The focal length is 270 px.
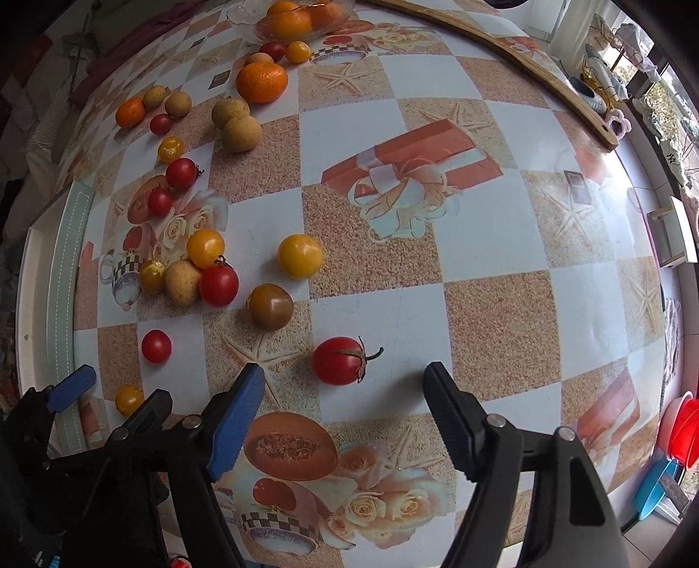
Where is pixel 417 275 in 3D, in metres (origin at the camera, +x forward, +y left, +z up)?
(0.127, -0.036, 0.011)

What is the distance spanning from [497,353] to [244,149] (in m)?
0.19

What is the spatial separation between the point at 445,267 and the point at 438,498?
0.401 ft

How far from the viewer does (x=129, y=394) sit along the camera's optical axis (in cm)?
13.0

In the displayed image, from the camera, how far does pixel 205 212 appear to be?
0.15 metres

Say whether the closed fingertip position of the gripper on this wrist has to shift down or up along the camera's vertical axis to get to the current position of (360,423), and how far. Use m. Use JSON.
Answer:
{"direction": "down", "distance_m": 0.025}

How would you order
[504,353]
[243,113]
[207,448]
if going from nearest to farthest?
[207,448] < [504,353] < [243,113]

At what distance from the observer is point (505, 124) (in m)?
0.13

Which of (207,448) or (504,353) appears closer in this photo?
(207,448)

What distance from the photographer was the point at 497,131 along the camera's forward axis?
12.9 centimetres

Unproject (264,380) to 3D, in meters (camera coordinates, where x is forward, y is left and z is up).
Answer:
(0.120, 0.037, -0.039)

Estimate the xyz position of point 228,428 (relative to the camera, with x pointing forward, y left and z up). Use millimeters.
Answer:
(75, 38, -43)

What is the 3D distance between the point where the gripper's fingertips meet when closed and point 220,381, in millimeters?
71

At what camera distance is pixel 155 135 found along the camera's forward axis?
0.17 metres

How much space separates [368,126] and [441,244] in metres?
0.09

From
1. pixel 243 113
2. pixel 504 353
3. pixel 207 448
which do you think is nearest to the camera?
pixel 207 448

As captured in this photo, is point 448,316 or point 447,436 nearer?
point 447,436

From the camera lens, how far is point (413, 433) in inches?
4.59

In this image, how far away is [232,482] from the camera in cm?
12.3

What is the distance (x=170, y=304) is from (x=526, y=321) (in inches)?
8.13

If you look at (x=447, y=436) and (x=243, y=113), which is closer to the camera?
(x=447, y=436)

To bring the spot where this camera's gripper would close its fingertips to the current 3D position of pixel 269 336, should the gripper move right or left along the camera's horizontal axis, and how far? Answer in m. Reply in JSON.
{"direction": "left", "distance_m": 0.039}

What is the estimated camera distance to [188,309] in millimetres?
142

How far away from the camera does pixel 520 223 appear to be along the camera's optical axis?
4.78 inches

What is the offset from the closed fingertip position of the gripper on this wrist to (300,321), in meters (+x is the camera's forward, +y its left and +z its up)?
(0.003, 0.023, 0.025)

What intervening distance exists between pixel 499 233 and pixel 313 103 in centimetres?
14.6

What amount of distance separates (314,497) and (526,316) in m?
0.15
